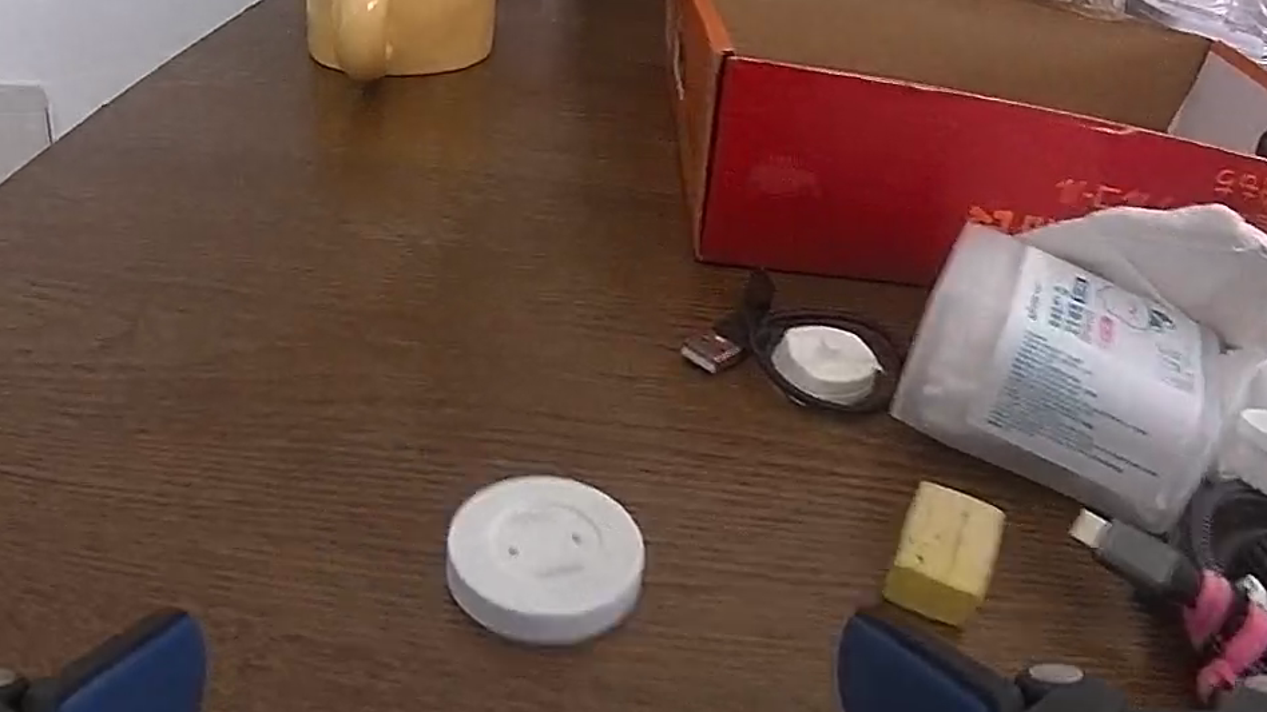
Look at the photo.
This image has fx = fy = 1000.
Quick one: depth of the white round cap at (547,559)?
20.0 cm
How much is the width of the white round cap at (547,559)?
4.1 cm
